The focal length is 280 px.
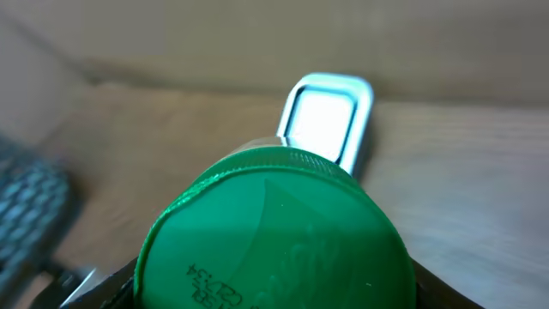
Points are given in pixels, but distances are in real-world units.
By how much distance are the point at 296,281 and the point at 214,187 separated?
1.12 inches

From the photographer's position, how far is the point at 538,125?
26.8cm

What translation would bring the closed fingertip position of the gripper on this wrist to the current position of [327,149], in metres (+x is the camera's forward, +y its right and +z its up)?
(0.178, 0.054, 0.038)

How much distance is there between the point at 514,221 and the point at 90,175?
2.179ft

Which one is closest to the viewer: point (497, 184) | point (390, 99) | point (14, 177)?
point (497, 184)

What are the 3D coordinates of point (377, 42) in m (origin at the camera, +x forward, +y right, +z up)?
(0.283, 0.108, 0.113)

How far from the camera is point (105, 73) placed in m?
0.672

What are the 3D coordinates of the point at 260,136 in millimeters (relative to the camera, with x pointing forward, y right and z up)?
(415, -17, 26)

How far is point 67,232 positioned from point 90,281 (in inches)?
10.86

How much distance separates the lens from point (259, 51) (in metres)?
0.371

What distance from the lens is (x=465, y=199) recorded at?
0.267 metres

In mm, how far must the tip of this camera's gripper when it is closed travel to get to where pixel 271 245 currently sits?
34

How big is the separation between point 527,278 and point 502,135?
0.440ft

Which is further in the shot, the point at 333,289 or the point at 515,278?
the point at 515,278

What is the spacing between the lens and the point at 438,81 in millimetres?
296

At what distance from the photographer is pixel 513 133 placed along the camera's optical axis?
27.5cm

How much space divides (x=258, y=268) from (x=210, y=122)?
43.3cm

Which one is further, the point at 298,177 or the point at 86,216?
the point at 86,216

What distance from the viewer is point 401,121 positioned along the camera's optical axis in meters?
0.330

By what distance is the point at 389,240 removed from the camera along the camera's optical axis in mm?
63

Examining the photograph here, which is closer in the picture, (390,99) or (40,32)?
(390,99)

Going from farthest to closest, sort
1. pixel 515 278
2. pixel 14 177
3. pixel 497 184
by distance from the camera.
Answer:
pixel 14 177, pixel 497 184, pixel 515 278

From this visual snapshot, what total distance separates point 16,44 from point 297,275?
0.987m

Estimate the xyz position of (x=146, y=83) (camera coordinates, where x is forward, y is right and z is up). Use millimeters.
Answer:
(618, -280, 155)

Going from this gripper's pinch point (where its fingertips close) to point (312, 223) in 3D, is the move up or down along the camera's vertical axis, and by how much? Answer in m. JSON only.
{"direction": "up", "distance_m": 0.019}

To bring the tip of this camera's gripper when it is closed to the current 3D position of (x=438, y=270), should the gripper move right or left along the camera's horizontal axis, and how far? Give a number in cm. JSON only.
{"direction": "right", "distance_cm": 15.2}

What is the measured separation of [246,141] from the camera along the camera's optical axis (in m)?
0.422
